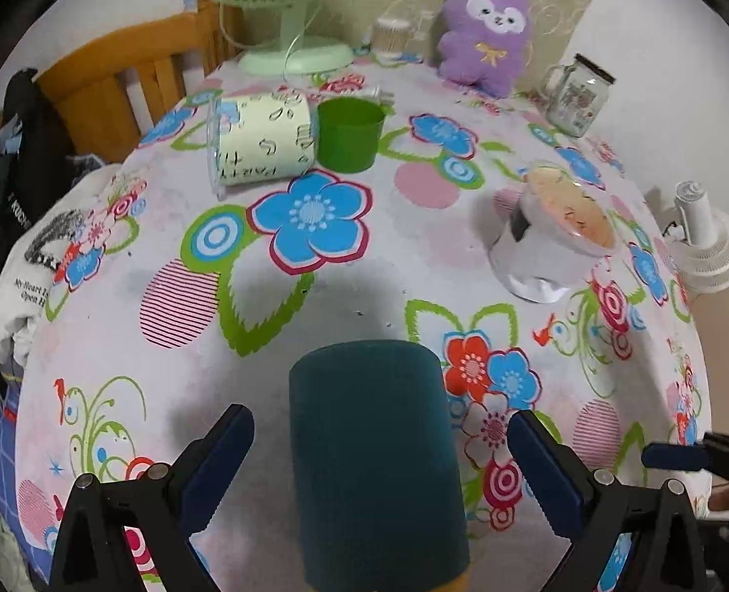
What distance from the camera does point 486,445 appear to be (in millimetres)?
142

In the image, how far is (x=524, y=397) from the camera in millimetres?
157

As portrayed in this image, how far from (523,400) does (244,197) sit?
0.754 ft

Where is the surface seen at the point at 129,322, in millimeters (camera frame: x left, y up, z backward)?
(147, -13, -149)

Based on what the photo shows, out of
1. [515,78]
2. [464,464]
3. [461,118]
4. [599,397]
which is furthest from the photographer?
[515,78]

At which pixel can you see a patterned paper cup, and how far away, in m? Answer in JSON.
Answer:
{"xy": [259, 140], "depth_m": 0.163}

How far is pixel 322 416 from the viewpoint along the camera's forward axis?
0.317 ft

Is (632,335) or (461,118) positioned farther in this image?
(461,118)

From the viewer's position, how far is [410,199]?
8.58 inches

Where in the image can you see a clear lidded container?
[550, 237]

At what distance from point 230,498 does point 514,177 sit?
33.4 cm

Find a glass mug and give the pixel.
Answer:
[574, 96]

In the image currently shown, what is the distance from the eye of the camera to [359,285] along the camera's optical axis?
178mm

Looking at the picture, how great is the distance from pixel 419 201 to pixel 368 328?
10.9 cm

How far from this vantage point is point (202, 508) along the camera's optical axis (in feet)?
0.203

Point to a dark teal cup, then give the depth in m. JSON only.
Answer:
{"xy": [378, 470], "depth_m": 0.082}

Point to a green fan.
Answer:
[297, 56]

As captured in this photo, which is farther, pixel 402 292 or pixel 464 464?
pixel 402 292

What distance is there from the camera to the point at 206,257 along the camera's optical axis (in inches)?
6.92

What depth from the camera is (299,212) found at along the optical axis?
20.1 centimetres

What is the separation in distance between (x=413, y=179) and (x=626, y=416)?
0.256 metres

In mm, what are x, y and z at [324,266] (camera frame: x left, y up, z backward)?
(24, 18, -182)

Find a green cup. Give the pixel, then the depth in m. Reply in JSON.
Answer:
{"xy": [349, 133], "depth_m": 0.191}
